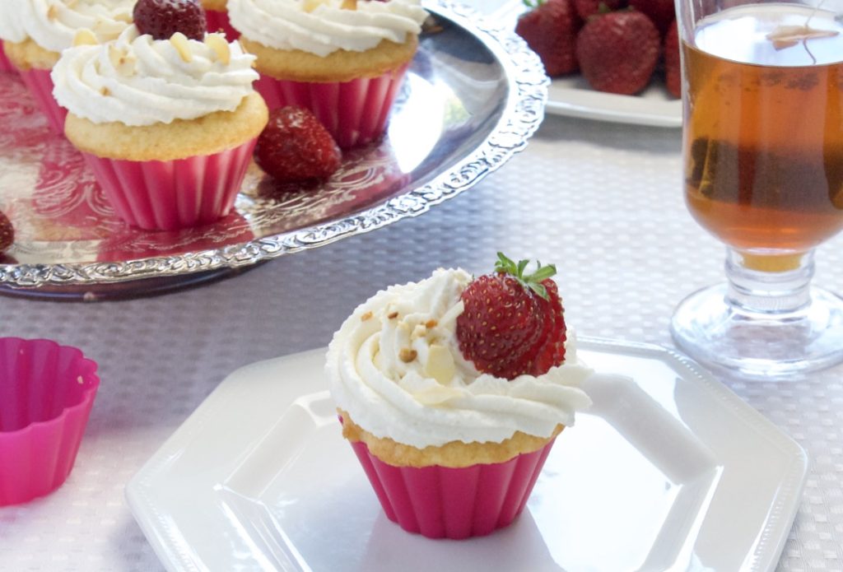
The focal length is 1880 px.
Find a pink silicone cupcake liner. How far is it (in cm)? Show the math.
Pixel: (453, 493)
Edge pixels: (377, 495), (532, 490)
Span in the image = sqrt((532 - 377)^2 + (495 - 490)^2) = 155 px
Real span: about 4.5 cm
Depth = focal length * real span / span in the image = 1880 * 4.5 / 155 = 54.6 cm
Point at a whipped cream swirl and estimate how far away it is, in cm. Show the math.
Pixel: (436, 378)
Edge pixels: (330, 342), (589, 405)
Span in the image = sqrt((589 - 330)^2 + (405 - 342)^2) = 267 px
Real span: about 7.6 cm
Depth = focal length * real span / span in the image = 1880 * 7.6 / 267 = 53.5 cm
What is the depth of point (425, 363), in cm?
53.4
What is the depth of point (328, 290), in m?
0.70
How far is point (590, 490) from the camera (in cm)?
56.9
